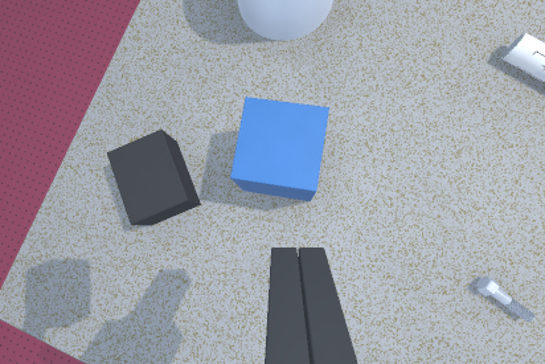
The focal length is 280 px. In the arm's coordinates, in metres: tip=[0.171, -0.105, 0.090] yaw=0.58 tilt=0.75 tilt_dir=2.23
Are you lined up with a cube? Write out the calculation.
Cube: pixel (279, 148)
Going straight down, the gripper lands at: (292, 245)
Offset right in the picture ~ -0.008 m
Offset up in the picture ~ 0.066 m
Picture right, in the arm's axes = (cos(yaw), sin(yaw)) = (cos(0.58), sin(0.58)) = (0.836, 0.548)
Picture up, in the arm's axes = (-sin(yaw), cos(yaw)) = (-0.548, 0.836)
Move = offset right * picture right + offset up * picture up = -0.008 * (0.836, 0.548) + 0.066 * (-0.548, 0.836) = (-0.043, 0.051) m
New position = tip + move = (0.171, -0.105) + (-0.043, 0.051) = (0.128, -0.054) m
Length of the move = sqrt((-0.043)**2 + 0.051**2) = 0.067 m
Lined up (within 0.02 m)? 0.067 >= 0.02, so no
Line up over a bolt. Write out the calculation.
Bolt: pixel (504, 298)
Going straight down, the gripper lands at: (292, 245)
Offset right in the picture ~ 0.157 m
Offset up in the picture ~ -0.038 m
Picture right, in the arm's axes = (cos(yaw), sin(yaw)) = (cos(0.58), sin(0.58)) = (0.836, 0.548)
Picture up, in the arm's axes = (-sin(yaw), cos(yaw)) = (-0.548, 0.836)
Move = offset right * picture right + offset up * picture up = 0.157 * (0.836, 0.548) + (-0.038) * (-0.548, 0.836) = (0.152, 0.054) m
New position = tip + move = (0.171, -0.105) + (0.152, 0.054) = (0.323, -0.051) m
Length of the move = sqrt(0.152**2 + 0.054**2) = 0.161 m
Lined up already (within 0.02 m)? 0.161 >= 0.02, so no
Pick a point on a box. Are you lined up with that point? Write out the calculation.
Box: pixel (152, 179)
Going straight down, the gripper lands at: (292, 245)
Offset right in the picture ~ -0.106 m
Offset up in the picture ~ 0.052 m
Picture right, in the arm's axes = (cos(yaw), sin(yaw)) = (cos(0.58), sin(0.58)) = (0.836, 0.548)
Picture up, in the arm's axes = (-sin(yaw), cos(yaw)) = (-0.548, 0.836)
Move = offset right * picture right + offset up * picture up = -0.106 * (0.836, 0.548) + 0.052 * (-0.548, 0.836) = (-0.117, -0.015) m
New position = tip + move = (0.171, -0.105) + (-0.117, -0.015) = (0.054, -0.120) m
Length of the move = sqrt((-0.117)**2 + (-0.015)**2) = 0.118 m
Lined up (within 0.02 m)? 0.118 >= 0.02, so no
